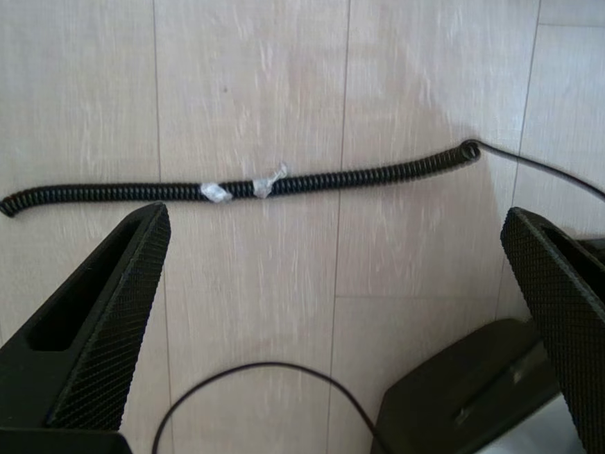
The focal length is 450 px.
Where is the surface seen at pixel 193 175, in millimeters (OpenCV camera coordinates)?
(-104, -49, 433)

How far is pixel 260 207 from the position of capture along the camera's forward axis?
44.0cm

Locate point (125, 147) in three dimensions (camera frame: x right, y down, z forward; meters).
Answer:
(-0.167, -0.075, 0.427)

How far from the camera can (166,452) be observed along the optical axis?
1.665ft

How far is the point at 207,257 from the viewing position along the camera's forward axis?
454 mm

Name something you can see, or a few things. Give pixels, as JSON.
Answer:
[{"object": "black coiled cable", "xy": [237, 187]}]

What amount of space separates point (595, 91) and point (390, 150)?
0.201 metres

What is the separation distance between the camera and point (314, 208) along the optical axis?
1.453 feet

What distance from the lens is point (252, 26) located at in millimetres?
405

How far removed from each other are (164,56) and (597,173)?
1.411 feet

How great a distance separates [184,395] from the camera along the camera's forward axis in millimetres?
491

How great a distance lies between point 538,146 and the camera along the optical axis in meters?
0.439

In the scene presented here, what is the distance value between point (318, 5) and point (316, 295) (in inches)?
10.77

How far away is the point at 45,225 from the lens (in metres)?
0.440
